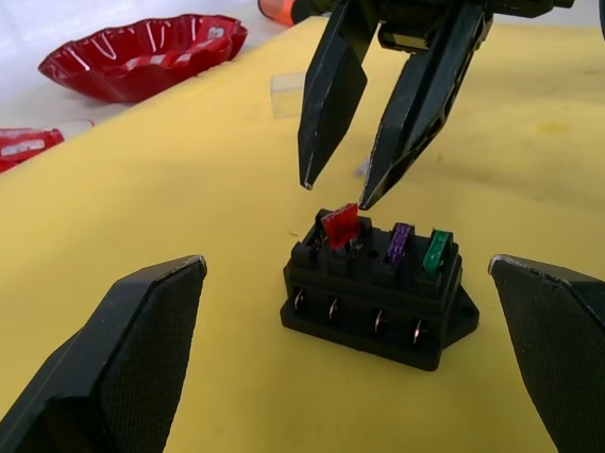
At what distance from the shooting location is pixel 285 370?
0.513 ft

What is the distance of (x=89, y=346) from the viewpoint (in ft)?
0.205

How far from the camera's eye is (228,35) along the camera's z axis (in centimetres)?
49.3

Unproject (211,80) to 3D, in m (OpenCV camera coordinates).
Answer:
(-0.096, -0.153, 0.440)

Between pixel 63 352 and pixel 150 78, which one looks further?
pixel 150 78

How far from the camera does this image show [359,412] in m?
0.140

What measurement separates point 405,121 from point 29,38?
64.6cm

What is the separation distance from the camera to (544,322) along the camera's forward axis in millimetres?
80

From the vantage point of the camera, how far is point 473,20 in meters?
0.139

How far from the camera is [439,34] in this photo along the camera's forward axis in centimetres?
14.0

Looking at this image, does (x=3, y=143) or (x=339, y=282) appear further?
(x=3, y=143)

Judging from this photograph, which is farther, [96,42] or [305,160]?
[96,42]

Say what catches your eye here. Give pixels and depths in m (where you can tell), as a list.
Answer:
- tilted red fuse (338, 224): 0.164 m
- clear cover (288, 95)
- fuse box (376, 295): 0.152 m

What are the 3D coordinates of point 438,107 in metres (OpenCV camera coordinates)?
(0.045, -0.039, 0.138)

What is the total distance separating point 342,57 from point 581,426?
0.137 metres

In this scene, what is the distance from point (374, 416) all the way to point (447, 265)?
0.060 m

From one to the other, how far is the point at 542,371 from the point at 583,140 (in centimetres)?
23.9

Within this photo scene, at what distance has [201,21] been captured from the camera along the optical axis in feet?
1.847
